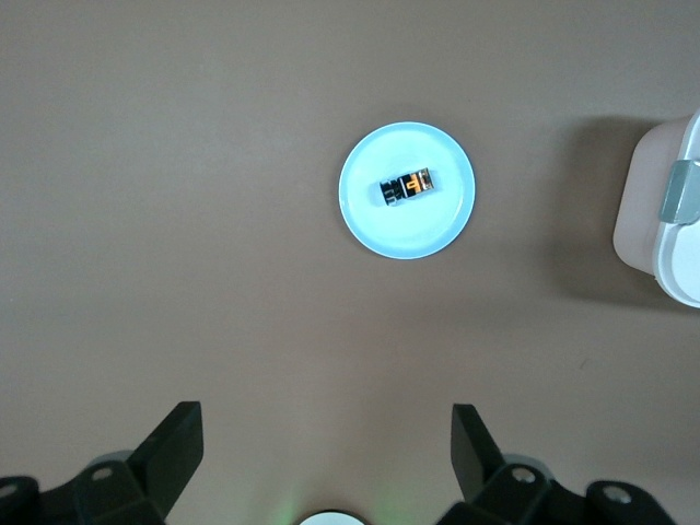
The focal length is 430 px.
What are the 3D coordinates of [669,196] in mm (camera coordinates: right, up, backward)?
(334, 75, -443)

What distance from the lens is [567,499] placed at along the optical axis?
10.3 centimetres

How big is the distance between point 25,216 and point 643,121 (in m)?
0.885

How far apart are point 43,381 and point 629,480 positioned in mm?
946

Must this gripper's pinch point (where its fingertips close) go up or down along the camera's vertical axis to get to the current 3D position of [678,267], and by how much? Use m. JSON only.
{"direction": "up", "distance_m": 0.062}

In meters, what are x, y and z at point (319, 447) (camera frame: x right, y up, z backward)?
(-0.054, -0.289, -0.675)

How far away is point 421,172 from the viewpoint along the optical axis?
22.21 inches

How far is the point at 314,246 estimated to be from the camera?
614 millimetres

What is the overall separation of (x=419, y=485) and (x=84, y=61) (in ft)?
2.624

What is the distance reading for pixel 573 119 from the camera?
0.570 metres

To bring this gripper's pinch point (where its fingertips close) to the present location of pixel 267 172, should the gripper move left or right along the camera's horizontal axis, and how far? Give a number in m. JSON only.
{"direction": "left", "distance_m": 0.111}

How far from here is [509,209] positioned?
23.45 inches

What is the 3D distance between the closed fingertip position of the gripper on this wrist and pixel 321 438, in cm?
55.0

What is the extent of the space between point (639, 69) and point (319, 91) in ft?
1.391

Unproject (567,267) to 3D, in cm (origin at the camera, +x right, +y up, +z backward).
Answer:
(30.8, 0.0, -60.8)

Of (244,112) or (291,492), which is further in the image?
(291,492)

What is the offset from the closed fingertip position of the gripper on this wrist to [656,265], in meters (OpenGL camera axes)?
(0.343, 0.064, -0.297)

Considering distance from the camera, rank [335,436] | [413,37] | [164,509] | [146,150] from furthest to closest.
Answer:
[335,436] → [146,150] → [413,37] → [164,509]

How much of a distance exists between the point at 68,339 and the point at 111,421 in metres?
0.148

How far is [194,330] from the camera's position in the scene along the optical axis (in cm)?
64.4

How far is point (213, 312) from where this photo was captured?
2.092ft

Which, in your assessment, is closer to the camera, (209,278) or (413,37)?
(413,37)

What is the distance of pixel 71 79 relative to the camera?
22.86 inches

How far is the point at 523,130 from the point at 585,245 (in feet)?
0.611

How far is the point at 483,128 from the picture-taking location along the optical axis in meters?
0.576

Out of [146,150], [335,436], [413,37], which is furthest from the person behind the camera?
[335,436]
